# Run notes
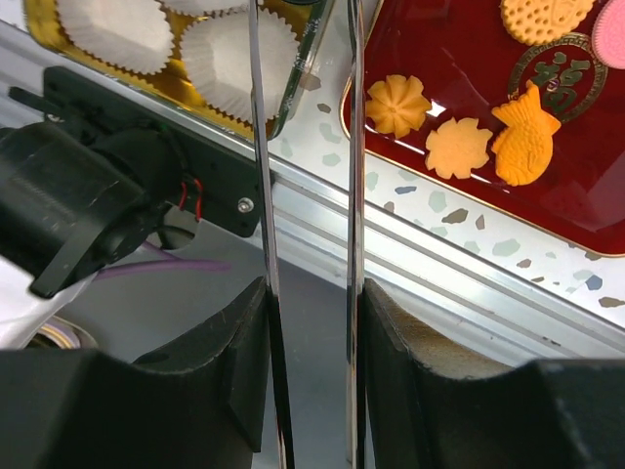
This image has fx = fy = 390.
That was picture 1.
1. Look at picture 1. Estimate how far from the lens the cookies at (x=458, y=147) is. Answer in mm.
about 258mm
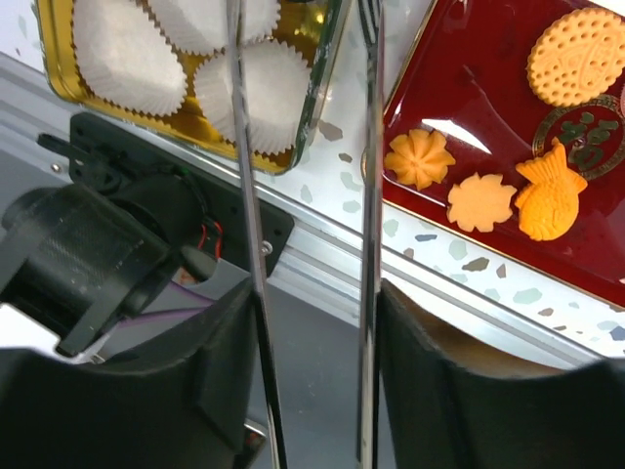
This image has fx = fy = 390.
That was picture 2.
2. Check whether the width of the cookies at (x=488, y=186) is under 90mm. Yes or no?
yes
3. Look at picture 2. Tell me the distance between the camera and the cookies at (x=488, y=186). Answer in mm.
about 249mm
